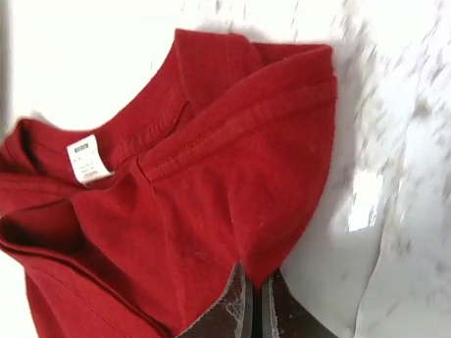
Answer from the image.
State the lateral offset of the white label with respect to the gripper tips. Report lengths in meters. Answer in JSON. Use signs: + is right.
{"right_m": -0.087}
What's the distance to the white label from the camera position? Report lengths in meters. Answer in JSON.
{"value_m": 0.194}
